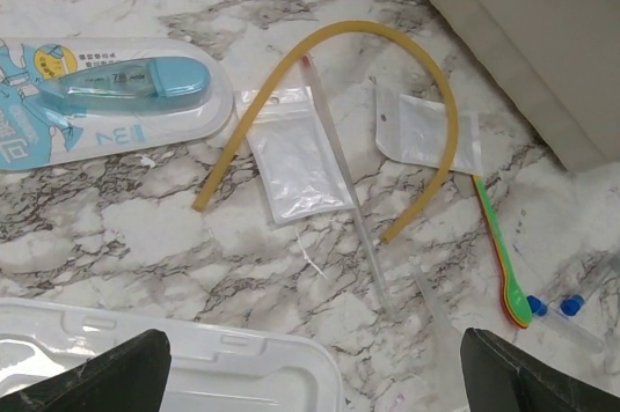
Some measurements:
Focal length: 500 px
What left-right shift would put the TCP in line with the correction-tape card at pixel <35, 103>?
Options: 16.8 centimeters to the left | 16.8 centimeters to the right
16.8 centimeters to the left
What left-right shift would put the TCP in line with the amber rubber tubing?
1.0 centimeters to the right.
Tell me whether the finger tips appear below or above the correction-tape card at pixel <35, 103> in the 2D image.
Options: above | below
below
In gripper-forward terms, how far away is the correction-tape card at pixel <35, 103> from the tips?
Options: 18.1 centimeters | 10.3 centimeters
18.1 centimeters
